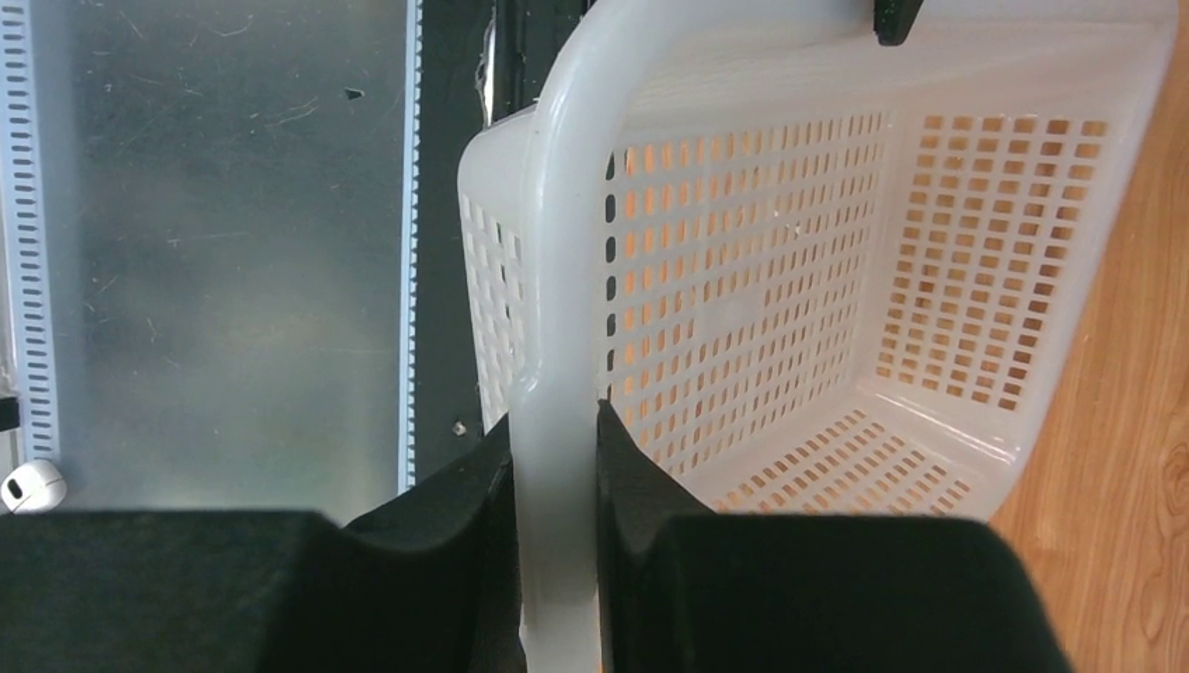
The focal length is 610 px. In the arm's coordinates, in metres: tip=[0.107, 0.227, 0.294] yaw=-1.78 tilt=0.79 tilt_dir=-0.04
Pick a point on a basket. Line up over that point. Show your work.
Basket: at (790, 211)
Spot straight below the gripper: (647, 324)
Offset right in the image ≈ 0.072 m
Offset up in the image ≈ 0.061 m
Image right, in the arm's axes = (cos(yaw), sin(yaw)) = (cos(-1.78), sin(-1.78)) = (-0.208, -0.978)
Image up, in the arm's axes = (-sin(yaw), cos(yaw)) = (0.978, -0.208)
Move = offset right × image right + offset up × image up = 0.072 × (-0.208, -0.978) + 0.061 × (0.978, -0.208) = (0.045, -0.083) m
Target = tip + move = (0.107, 0.227) + (0.045, -0.083) = (0.152, 0.144) m
Length of the move = √(0.045² + (-0.083)²) = 0.094 m
Lined up to begin with (within 0.02 m)? 0.094 ≥ 0.02, so no
